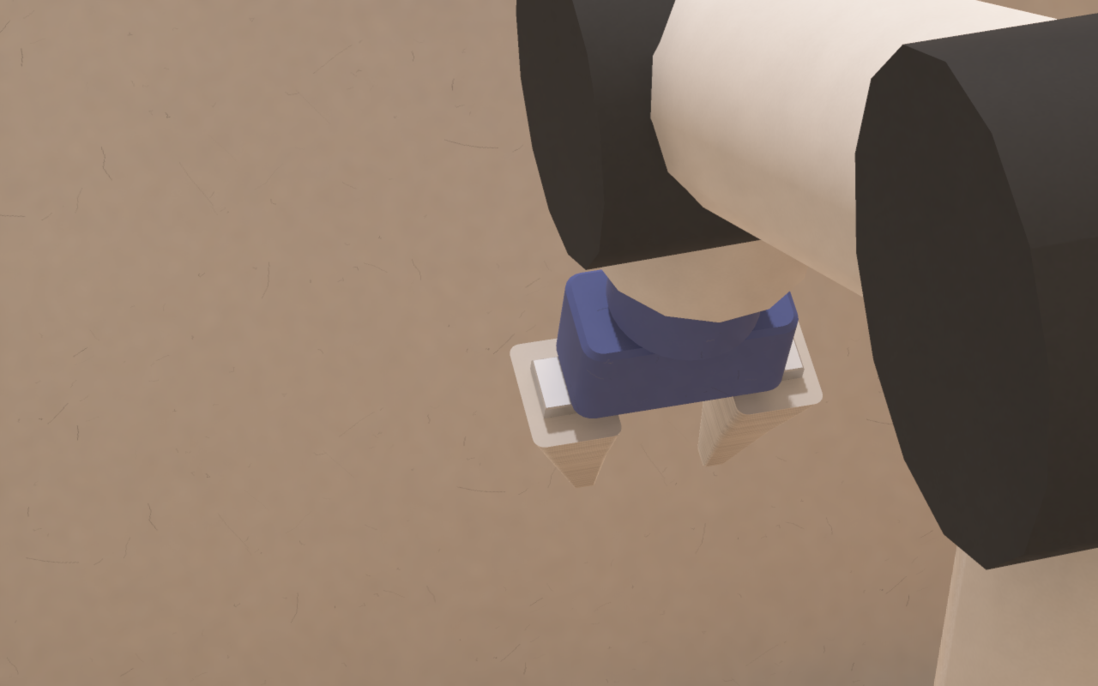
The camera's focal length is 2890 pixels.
Relative to the camera, pixel column 1042, row 453 sits at a depth of 46 centimeters.
Pixel column 1011, row 360 sits 47 centimeters from the camera.
Along the camera's viewing axis, pixel column 111, row 629 is 120 centimeters out.
The depth of pixel column 781, row 316 is 89 centimeters.
